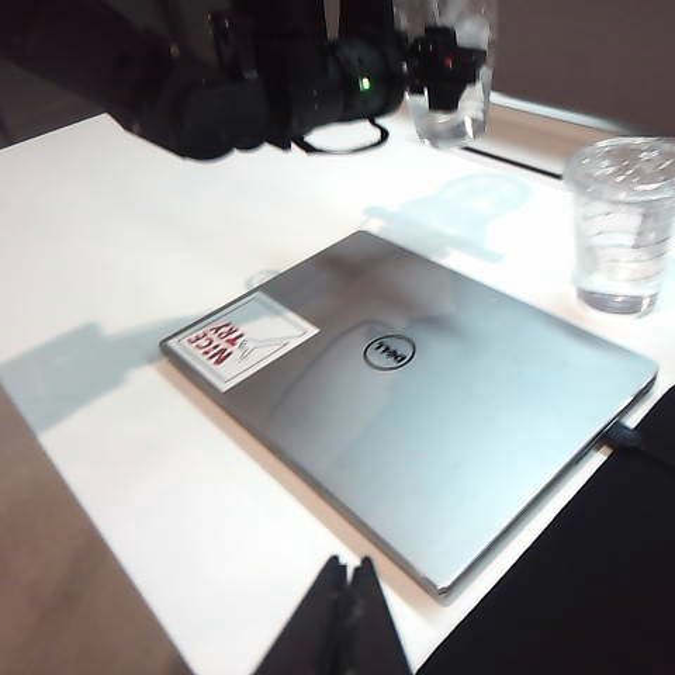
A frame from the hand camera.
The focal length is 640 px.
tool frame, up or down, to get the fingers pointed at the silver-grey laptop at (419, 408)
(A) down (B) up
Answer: A
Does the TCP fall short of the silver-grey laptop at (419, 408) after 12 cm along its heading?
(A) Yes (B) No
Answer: A
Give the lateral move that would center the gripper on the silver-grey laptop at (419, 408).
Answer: right by 0.8 cm
